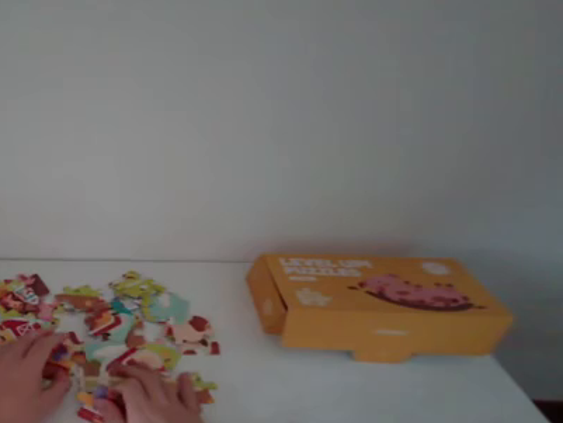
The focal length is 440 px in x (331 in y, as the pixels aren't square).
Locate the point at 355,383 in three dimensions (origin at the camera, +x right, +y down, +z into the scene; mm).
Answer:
(83, 241, 536)

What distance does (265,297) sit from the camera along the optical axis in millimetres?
579

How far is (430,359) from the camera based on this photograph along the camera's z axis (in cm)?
60.3

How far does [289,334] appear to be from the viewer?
0.535 meters

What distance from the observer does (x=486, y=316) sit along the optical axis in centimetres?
62.2

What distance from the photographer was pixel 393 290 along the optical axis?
2.005 ft

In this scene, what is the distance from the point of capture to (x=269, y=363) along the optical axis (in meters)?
0.519

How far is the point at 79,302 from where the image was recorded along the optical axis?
50.5cm

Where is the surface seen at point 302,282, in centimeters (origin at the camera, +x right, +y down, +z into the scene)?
(2.8, 10.6, 58.0)

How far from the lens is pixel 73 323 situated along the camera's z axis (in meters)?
0.469

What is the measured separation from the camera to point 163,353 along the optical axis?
47.7 centimetres

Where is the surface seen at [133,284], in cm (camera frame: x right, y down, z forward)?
(-16.4, 11.4, 56.5)
